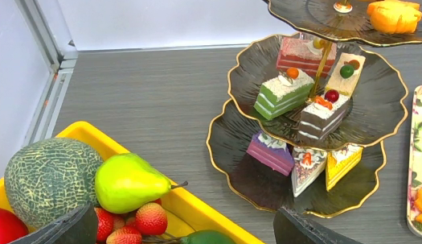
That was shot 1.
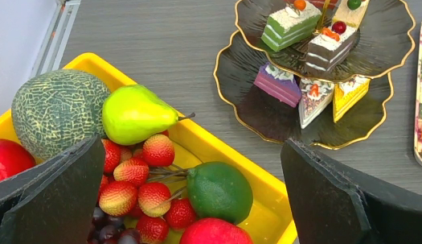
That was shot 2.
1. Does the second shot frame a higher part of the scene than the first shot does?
no
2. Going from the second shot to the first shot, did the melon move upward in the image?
no
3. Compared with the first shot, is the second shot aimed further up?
no
